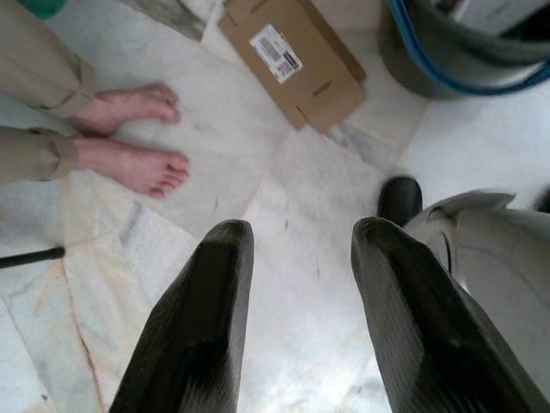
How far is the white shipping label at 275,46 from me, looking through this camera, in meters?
about 0.607 meters
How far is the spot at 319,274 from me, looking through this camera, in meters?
about 0.634 meters
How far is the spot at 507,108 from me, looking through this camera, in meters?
about 0.568 meters
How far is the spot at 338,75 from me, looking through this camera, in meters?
about 0.592 meters
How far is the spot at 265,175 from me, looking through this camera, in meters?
about 0.644 meters
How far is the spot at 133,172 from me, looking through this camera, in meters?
about 0.649 meters
